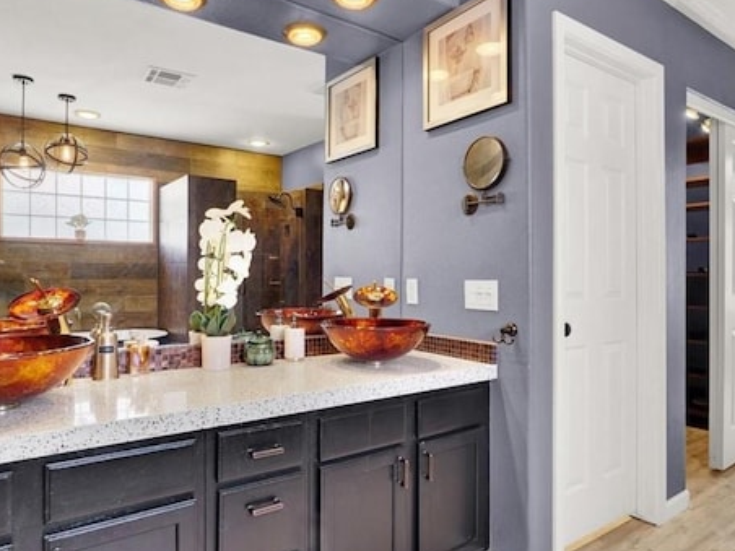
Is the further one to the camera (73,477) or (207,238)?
(207,238)

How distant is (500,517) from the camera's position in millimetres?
2130

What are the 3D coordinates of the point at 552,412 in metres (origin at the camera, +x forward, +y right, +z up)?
(2.11, 0.74, -0.55)

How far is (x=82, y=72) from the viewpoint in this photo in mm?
2221

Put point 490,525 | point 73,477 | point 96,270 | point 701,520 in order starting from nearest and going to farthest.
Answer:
1. point 73,477
2. point 96,270
3. point 490,525
4. point 701,520

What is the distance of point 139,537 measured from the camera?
1.30 meters

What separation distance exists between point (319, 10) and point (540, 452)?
2.03 meters

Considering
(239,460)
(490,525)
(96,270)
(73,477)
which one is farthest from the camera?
(490,525)

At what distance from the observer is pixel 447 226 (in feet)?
7.55

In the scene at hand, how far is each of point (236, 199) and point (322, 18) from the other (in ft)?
2.86

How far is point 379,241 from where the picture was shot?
2624 millimetres

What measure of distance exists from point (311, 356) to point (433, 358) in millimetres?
529

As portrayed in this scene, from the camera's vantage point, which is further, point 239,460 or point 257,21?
point 257,21

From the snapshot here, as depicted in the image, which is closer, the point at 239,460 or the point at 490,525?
the point at 239,460

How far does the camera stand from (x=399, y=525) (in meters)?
1.86

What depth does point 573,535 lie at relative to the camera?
7.83 ft

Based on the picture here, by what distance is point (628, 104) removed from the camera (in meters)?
2.63

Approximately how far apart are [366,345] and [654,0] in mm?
2305

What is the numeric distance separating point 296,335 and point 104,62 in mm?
1552

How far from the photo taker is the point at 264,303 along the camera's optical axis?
218 cm

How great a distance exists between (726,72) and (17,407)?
4014mm

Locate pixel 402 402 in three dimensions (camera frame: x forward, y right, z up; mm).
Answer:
(1852, 123, -455)

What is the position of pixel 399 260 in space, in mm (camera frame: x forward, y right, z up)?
(2550, 154, 73)
